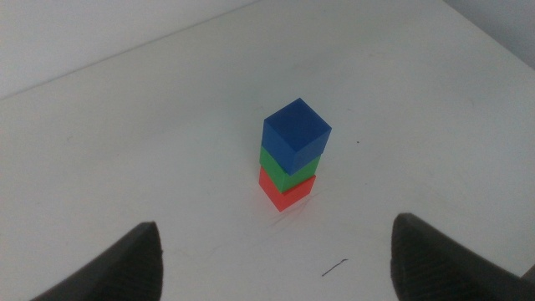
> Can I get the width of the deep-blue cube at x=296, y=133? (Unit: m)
0.065 m or so.
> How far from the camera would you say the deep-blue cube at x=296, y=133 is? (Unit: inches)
About 14.8 in from the camera.
